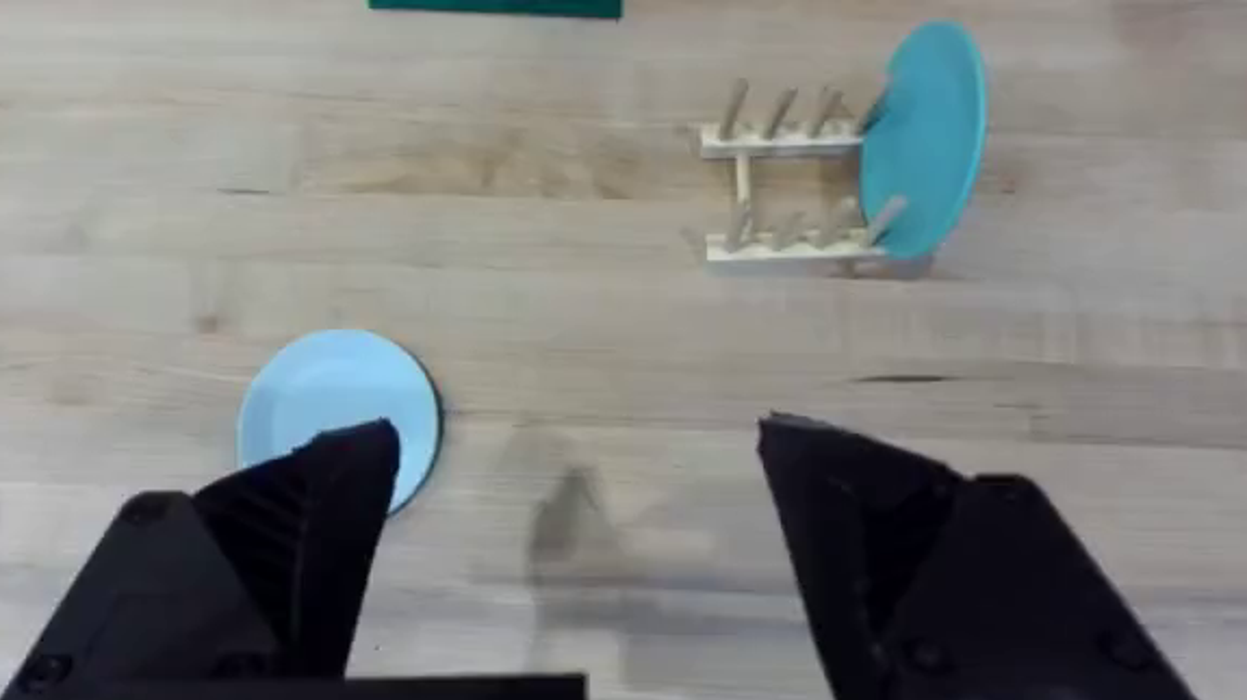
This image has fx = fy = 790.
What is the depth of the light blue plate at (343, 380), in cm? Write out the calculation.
Actual size ~ 11.4 cm
Edge pixels: (253, 383), (439, 440)
Size in pixels = sqrt((439 - 253)**2 + (440 - 383)**2) = 195 px
Depth = focal length * actual size / size in pixels = 790 * 11.4 / 195 = 46.2 cm
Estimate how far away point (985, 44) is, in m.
0.479
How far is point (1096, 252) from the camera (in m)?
0.453
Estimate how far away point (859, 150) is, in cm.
46.5
